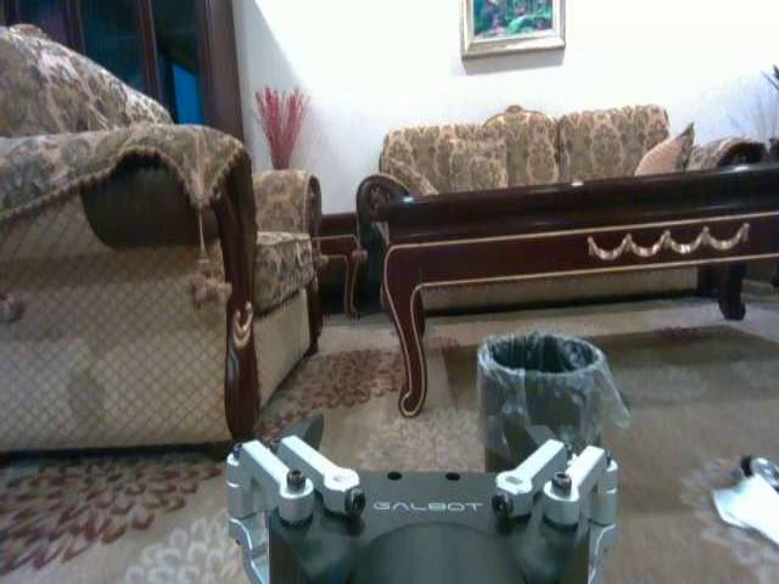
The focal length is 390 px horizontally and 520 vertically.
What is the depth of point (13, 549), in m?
0.822
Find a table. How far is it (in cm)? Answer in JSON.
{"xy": [572, 237], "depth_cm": 114.1}
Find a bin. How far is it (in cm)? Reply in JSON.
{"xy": [542, 397], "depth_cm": 64.1}
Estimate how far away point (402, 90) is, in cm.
306.7
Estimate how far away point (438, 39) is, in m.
3.015
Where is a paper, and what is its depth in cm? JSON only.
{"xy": [752, 501], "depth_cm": 72.4}
